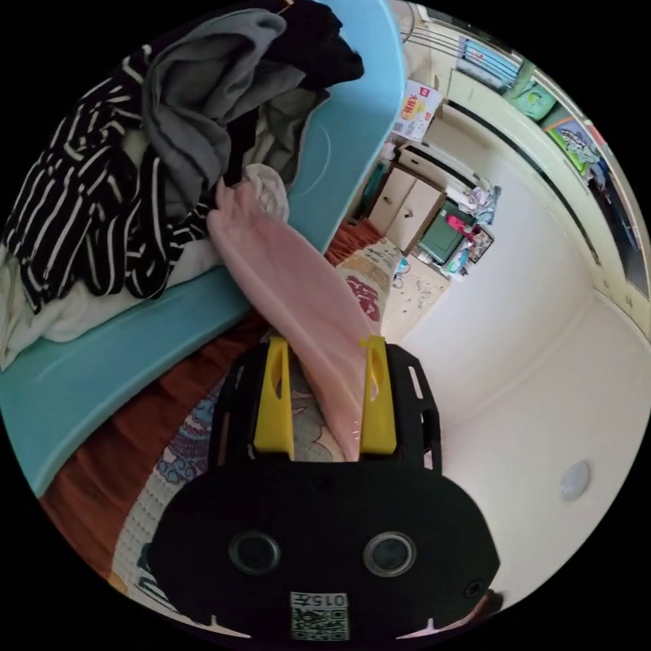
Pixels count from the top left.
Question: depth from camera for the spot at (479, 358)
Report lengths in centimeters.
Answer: 207.4

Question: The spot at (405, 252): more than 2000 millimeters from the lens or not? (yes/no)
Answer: no

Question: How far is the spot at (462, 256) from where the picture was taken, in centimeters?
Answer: 140.7

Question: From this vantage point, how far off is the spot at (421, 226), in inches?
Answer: 47.4

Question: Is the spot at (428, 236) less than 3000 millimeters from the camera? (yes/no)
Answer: yes

